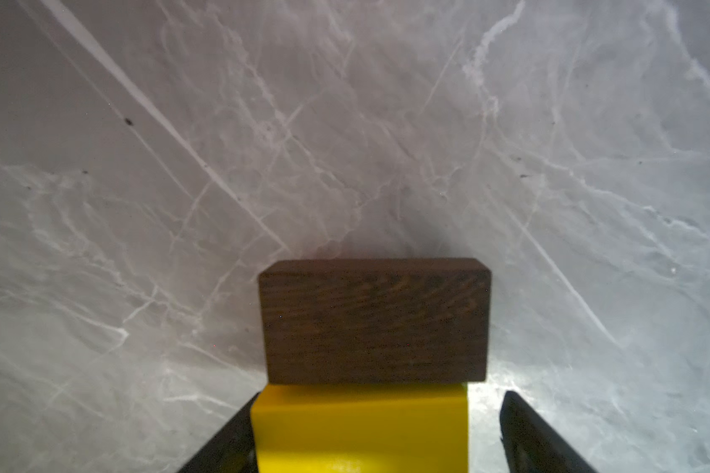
Does the yellow wooden bar at pixel 345,441 lie on the left-hand or right-hand side of the gripper?
Answer:
left
In the camera on the hand, the brown bar at pixel 382,320 is how much up or down from the gripper center line? In cm, please. Count down as positive.
Answer:
-3.9
